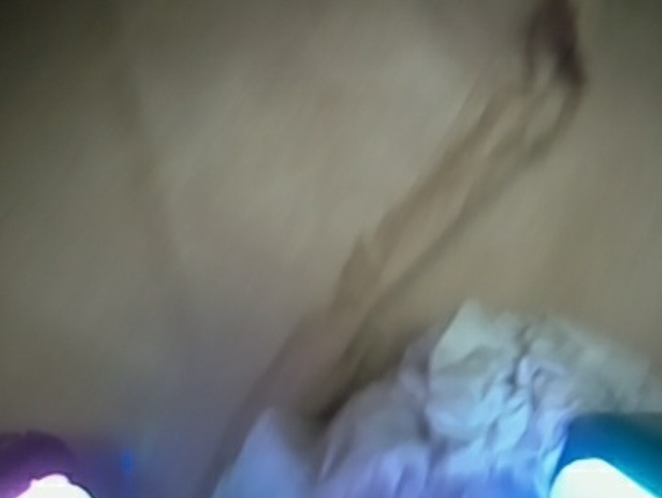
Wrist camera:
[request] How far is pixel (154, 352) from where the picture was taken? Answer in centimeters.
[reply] about 7.3 centimeters
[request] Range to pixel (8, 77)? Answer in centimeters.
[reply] about 7.4 centimeters
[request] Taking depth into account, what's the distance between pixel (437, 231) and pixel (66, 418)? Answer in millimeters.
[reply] about 52 millimeters
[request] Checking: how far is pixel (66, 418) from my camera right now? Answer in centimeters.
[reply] about 7.3 centimeters
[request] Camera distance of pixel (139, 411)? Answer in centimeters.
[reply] about 7.3 centimeters
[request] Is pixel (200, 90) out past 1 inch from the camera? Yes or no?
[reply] yes
